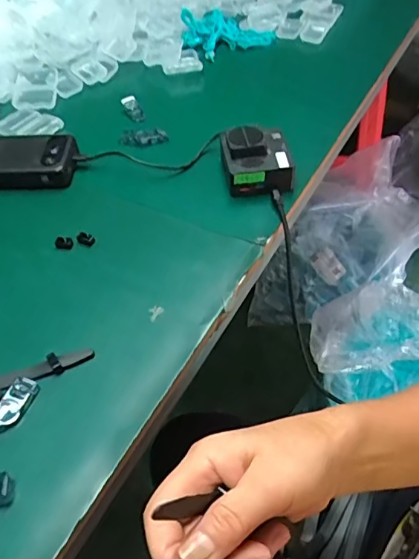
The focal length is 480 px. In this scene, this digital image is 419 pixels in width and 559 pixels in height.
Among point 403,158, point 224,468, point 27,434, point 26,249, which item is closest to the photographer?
point 224,468

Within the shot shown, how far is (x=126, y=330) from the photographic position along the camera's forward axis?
1.428 ft

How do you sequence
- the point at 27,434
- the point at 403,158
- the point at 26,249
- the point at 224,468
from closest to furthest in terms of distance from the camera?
the point at 224,468, the point at 27,434, the point at 26,249, the point at 403,158

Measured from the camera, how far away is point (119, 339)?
1.407 feet

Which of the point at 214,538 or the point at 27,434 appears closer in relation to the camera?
the point at 214,538

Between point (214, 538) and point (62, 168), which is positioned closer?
point (214, 538)

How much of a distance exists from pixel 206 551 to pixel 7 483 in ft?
0.640

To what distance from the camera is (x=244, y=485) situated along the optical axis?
232mm

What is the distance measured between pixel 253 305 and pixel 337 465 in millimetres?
1063

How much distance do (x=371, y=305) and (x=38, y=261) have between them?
0.645m

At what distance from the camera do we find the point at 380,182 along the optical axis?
1.243 meters

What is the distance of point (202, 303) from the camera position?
446 mm

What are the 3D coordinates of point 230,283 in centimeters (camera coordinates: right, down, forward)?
(2.0, 0.5, 45.9)

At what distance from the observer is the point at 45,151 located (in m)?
0.566

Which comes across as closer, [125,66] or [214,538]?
[214,538]

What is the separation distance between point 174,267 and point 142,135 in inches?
8.52

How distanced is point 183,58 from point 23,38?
0.249 metres

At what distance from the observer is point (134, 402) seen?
379 mm

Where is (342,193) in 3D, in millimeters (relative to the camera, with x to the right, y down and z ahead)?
(398, -257, 1449)

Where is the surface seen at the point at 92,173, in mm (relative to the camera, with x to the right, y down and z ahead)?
(-136, -123, 577)

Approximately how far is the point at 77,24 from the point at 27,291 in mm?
510

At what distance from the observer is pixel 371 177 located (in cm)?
137.5

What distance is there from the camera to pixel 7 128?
0.647 meters
